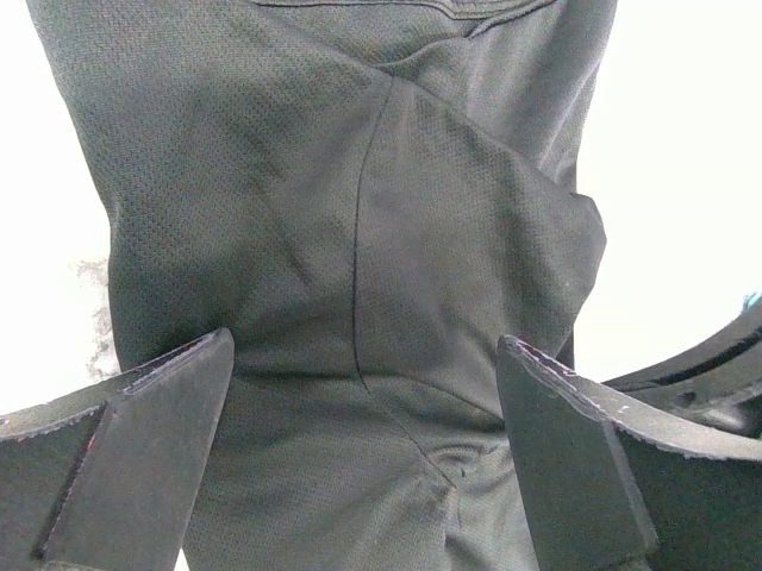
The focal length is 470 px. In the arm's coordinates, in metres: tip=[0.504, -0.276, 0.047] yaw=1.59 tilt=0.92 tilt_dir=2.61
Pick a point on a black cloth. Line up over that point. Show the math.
Black cloth: at (358, 214)
Spot straight below the gripper: (332, 332)
Error right in the picture ≈ 0.009 m
Error up in the picture ≈ 0.041 m
Picture right, in the arm's axes = (cos(yaw), sin(yaw)) = (cos(1.59), sin(1.59)) = (-0.019, 1.000)
Picture up, in the arm's axes = (-sin(yaw), cos(yaw)) = (-1.000, -0.019)
Move = error right × picture right + error up × picture up = 0.009 × (-0.019, 1.000) + 0.041 × (-1.000, -0.019) = (-0.041, 0.008) m
Target = tip + move = (0.504, -0.276) + (-0.041, 0.008) = (0.463, -0.268) m
Length of the move = √((-0.041)² + 0.008²) = 0.042 m
Lined up before moving (within 0.02 m)? 0.042 ≥ 0.02, so no
